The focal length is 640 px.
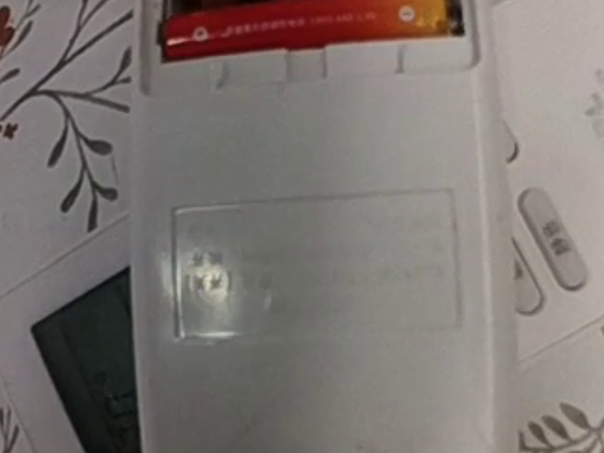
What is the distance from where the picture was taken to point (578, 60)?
0.312 ft

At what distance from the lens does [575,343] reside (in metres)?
0.105

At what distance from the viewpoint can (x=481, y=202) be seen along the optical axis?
0.258 feet

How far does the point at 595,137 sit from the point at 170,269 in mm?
68

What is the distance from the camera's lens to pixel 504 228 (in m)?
0.079

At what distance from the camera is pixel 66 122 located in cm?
13.2

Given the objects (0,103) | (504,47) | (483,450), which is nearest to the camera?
(483,450)

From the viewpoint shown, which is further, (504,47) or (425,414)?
(504,47)

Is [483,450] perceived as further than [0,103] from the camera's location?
No

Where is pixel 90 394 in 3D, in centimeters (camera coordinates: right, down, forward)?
(-3.8, 3.0, 10.8)

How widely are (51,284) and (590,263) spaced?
0.307 ft

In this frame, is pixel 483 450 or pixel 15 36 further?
pixel 15 36

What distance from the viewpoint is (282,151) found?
83 mm

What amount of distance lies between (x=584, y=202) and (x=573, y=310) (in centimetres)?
1.7

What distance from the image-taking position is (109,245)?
0.110m

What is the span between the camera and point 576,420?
10.4 cm

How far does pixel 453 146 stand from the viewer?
3.15 inches

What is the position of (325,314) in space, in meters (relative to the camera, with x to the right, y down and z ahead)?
(0.003, 0.011, 0.079)

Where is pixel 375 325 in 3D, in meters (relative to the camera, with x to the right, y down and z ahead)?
(0.009, 0.012, 0.078)

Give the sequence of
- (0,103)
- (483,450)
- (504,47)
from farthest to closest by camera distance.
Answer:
(0,103)
(504,47)
(483,450)

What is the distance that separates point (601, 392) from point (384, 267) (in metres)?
0.056

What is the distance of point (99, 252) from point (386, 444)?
0.062m
